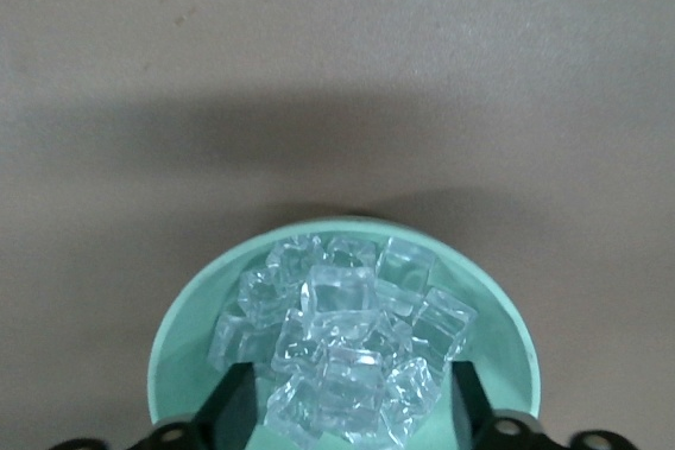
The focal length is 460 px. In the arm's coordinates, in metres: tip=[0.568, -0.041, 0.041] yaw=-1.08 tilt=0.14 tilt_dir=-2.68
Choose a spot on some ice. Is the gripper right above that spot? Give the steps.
Ice: at (347, 252)
Going straight down, the gripper lands at: (355, 348)
Gap right in the picture ≈ -0.001 m
Gap up in the picture ≈ 0.043 m
Picture right, in the arm's axes = (cos(yaw), sin(yaw)) = (cos(-1.08), sin(-1.08)) = (0.471, -0.882)
Picture up, in the arm's axes = (-sin(yaw), cos(yaw)) = (0.882, 0.471)
Move = gap right * picture right + gap up * picture up = -0.001 * (0.471, -0.882) + 0.043 * (0.882, 0.471) = (0.037, 0.021) m
Goal = tip + move = (0.568, -0.041) + (0.037, 0.021) = (0.605, -0.020) m
Distance to move = sqrt(0.037^2 + 0.021^2) = 0.043 m
Lined up (within 0.02 m)? 0.043 >= 0.02, so no
